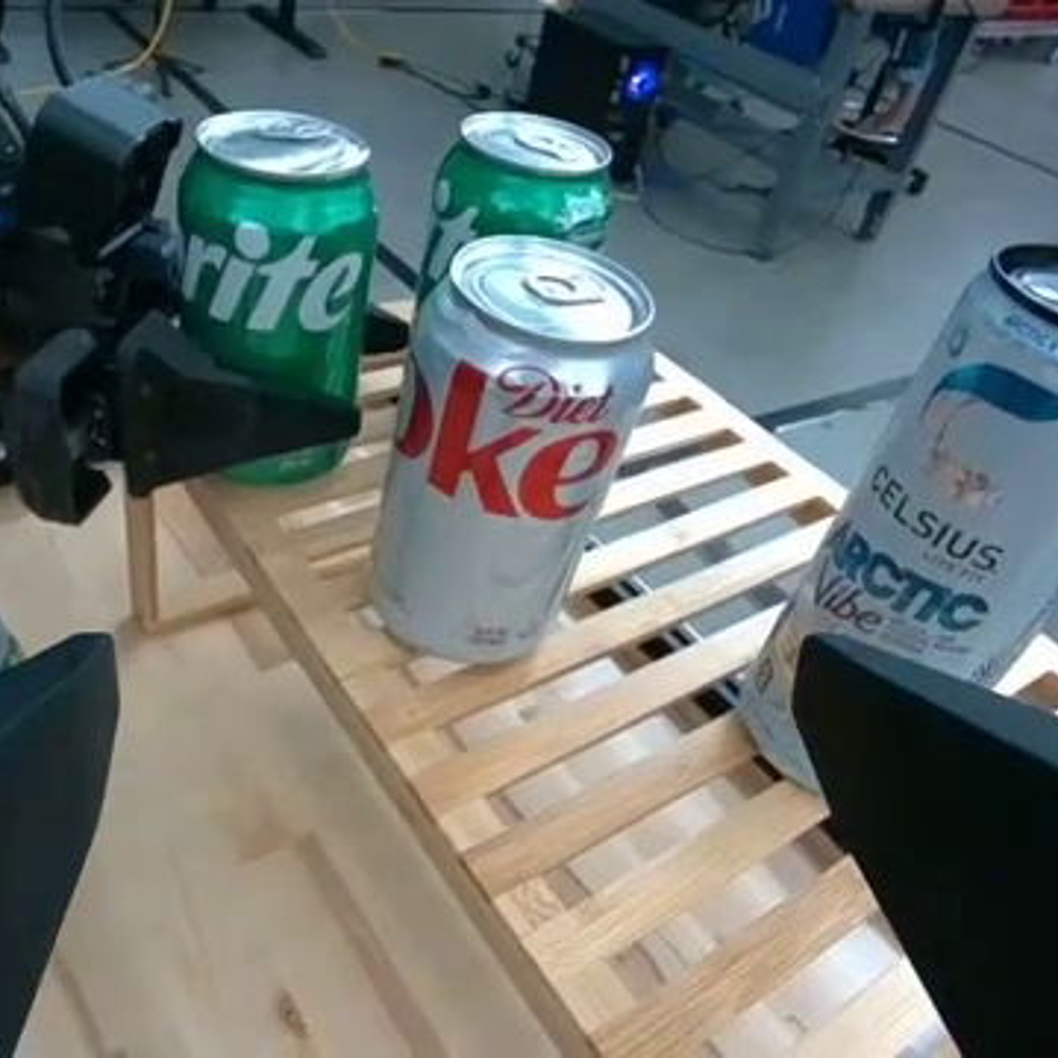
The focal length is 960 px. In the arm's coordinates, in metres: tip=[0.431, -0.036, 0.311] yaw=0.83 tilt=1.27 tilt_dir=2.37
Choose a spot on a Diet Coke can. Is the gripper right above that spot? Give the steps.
Diet Coke can: pixel (530, 354)
Where the gripper would land: below the picture
Error right in the picture: about 0.026 m
Error up in the picture: about 0.133 m
Picture right, in the arm's axes = (cos(yaw), sin(yaw)) = (cos(0.83), sin(0.83)) = (0.675, 0.738)
Picture up, in the arm's axes = (-sin(yaw), cos(yaw)) = (-0.738, 0.675)
Move = error right * picture right + error up * picture up = 0.026 * (0.675, 0.738) + 0.133 * (-0.738, 0.675) = (-0.081, 0.109) m
Target = tip + move = (0.431, -0.036) + (-0.081, 0.109) = (0.350, 0.073) m
Length of the move = sqrt((-0.081)^2 + 0.109^2) = 0.136 m
Lined up (within 0.02 m)? 0.136 >= 0.02, so no
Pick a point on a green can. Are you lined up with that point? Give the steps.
Green can: pixel (274, 201)
Where the gripper would land: below the picture
Error right in the picture: about -0.043 m
Error up in the picture: about 0.203 m
Picture right, in the arm's axes = (cos(yaw), sin(yaw)) = (cos(0.83), sin(0.83)) = (0.675, 0.738)
Picture up, in the arm's axes = (-sin(yaw), cos(yaw)) = (-0.738, 0.675)
Move = error right * picture right + error up * picture up = -0.043 * (0.675, 0.738) + 0.203 * (-0.738, 0.675) = (-0.179, 0.105) m
Target = tip + move = (0.431, -0.036) + (-0.179, 0.105) = (0.252, 0.069) m
Length of the move = sqrt((-0.179)^2 + 0.105^2) = 0.208 m
Lined up (within 0.02 m)? 0.208 >= 0.02, so no
